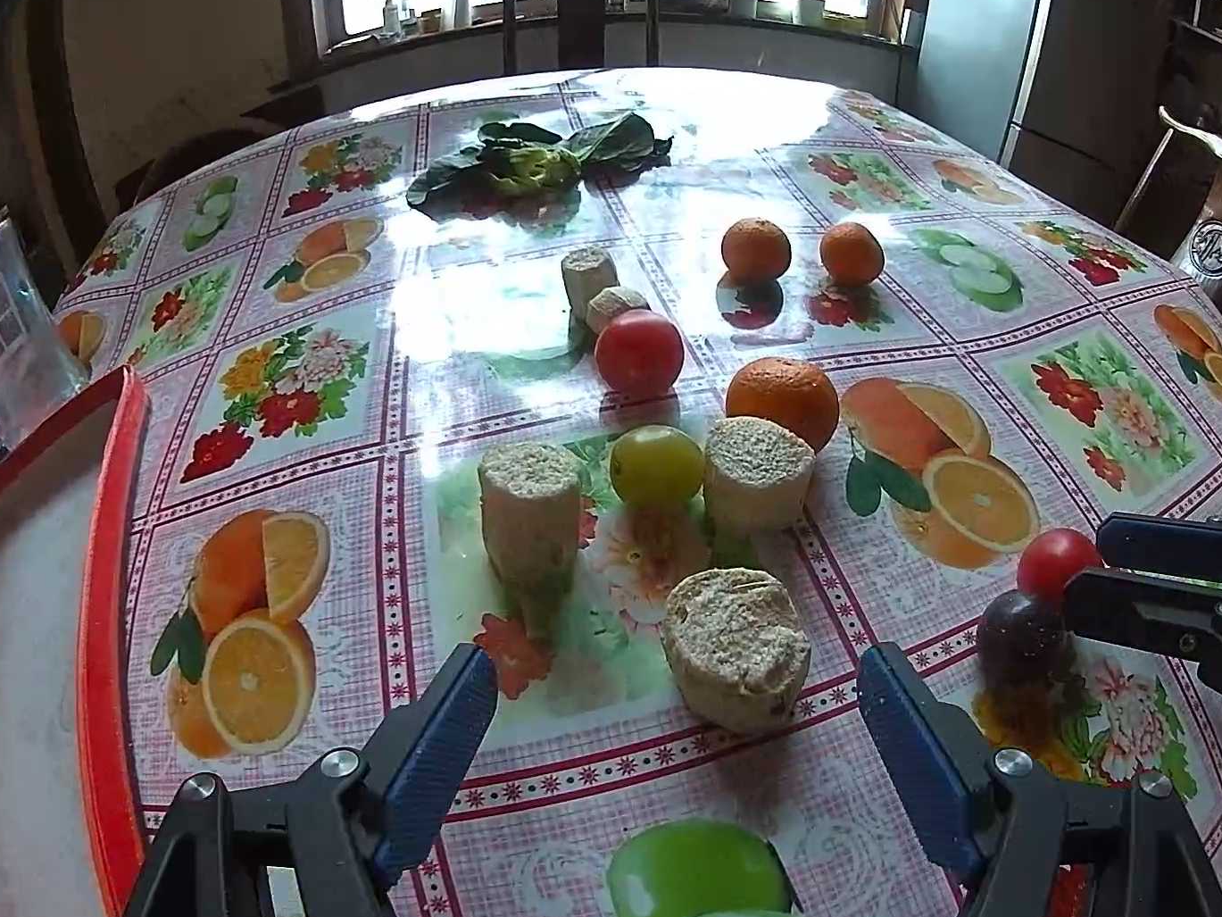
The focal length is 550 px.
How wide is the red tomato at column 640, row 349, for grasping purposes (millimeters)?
Just about 31 mm.

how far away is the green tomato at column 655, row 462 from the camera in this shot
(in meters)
Looks like 0.154 m.

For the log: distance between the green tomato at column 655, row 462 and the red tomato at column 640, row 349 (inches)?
Looks like 2.0 in.

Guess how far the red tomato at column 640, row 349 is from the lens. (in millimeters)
182 mm, roughly.

